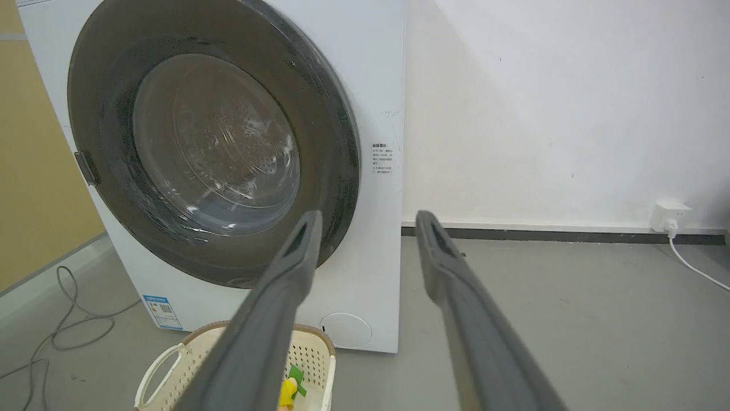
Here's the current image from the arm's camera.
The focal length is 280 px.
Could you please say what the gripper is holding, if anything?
Nothing, it appears empty.
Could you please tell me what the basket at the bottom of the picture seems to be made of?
The basket seems to be made of plastic.
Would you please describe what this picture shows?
A white front-loading washing machine with a dark round door stands on a grey floor near a white wall, with a small basket in front of it and two gripper fingers in the foreground.
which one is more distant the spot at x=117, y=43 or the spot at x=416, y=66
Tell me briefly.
The more distant is the spot at x=416, y=66.
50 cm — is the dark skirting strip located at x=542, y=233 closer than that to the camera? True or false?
false
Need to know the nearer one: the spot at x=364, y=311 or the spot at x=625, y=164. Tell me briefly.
Should be the spot at x=364, y=311.
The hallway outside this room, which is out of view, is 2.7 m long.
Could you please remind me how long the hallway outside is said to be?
The hallway is said to be 2.7 m long.
